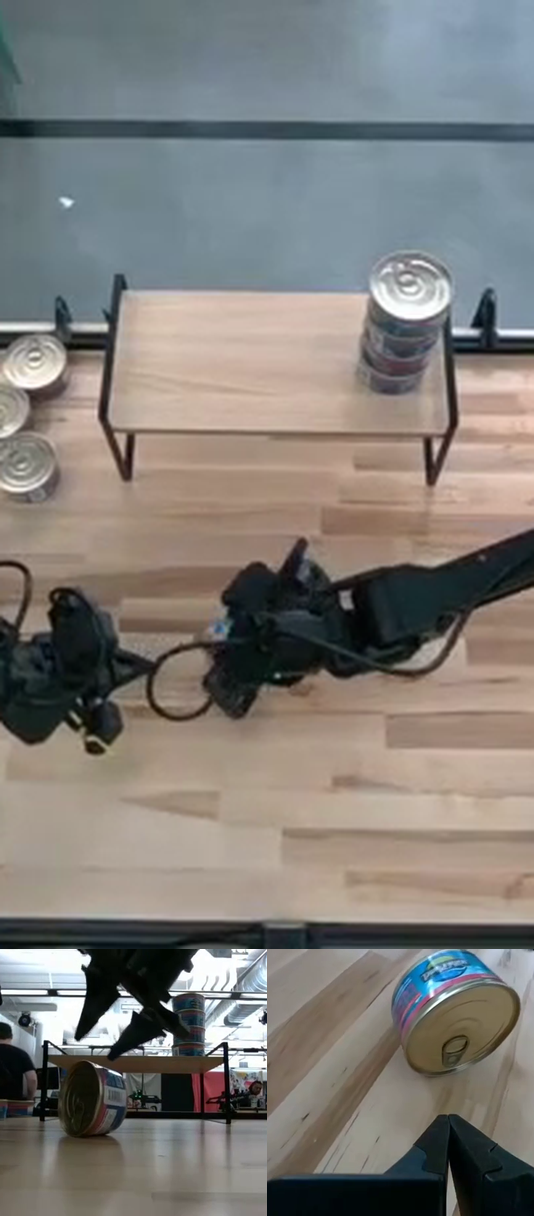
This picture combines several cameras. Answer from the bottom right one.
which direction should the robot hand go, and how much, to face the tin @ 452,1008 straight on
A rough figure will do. Right by 0 in and up by 2 in
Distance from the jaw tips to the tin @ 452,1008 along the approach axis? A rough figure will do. 2 in
